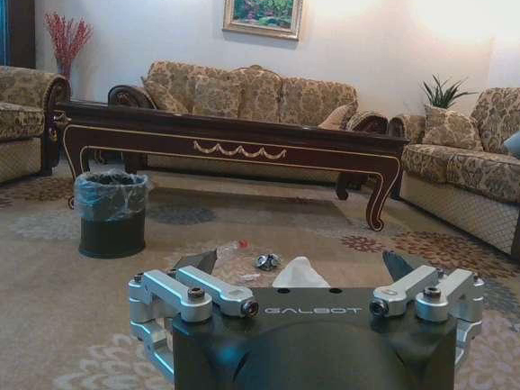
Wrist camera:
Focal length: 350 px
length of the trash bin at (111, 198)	33.6 centimeters
